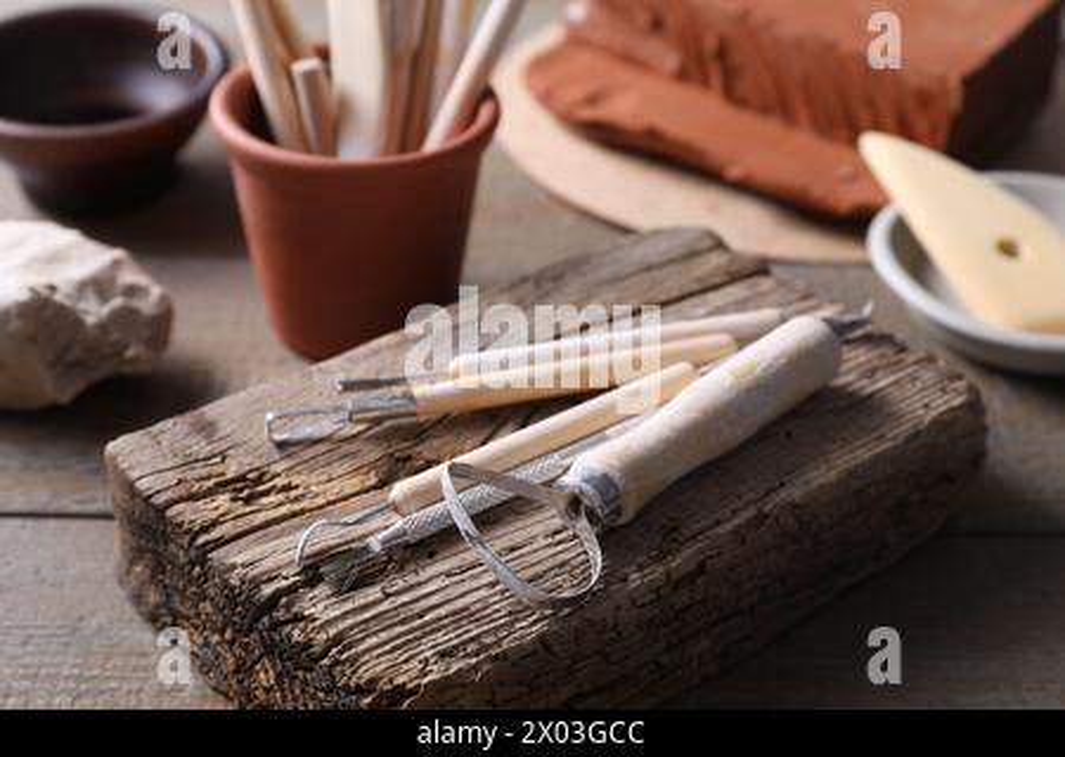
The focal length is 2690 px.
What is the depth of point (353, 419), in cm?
71.9
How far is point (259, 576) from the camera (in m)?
0.666
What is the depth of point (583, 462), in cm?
67.8
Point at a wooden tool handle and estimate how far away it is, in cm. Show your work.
Position in the image: (621, 341)
Edges: (450, 365), (782, 318)
Size in pixels = √((782 − 450)² + (365 − 318)²) = 335 px
Physical size ≈ 9.3 cm
Distance from the camera = focal length × physical size ÷ size in pixels = 2690 × 9.3 ÷ 335 = 74.7 cm
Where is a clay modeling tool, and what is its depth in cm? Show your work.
Position in the image: (493, 389)
Edges: (266, 426), (734, 346)
Size in pixels = √((734 − 266)² + (426 − 346)²) = 475 px
Physical size ≈ 12.8 cm
Distance from the camera = focal length × physical size ÷ size in pixels = 2690 × 12.8 ÷ 475 = 72.5 cm
